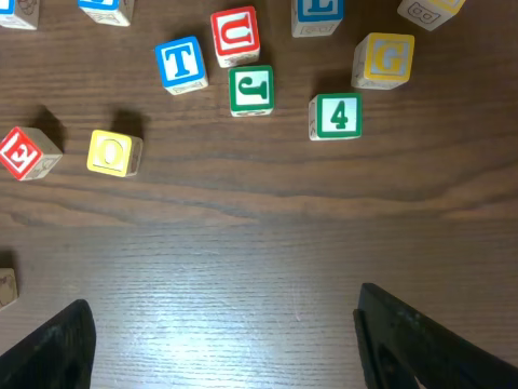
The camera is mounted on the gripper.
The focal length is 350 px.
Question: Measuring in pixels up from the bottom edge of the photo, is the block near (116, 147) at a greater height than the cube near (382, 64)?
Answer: no

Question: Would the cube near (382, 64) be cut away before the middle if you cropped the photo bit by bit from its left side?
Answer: no

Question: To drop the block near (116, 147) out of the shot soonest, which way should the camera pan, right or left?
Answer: right

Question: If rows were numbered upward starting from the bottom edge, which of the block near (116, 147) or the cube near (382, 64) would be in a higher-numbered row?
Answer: the cube

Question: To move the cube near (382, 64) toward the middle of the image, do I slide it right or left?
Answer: left

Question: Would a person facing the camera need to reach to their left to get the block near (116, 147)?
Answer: no

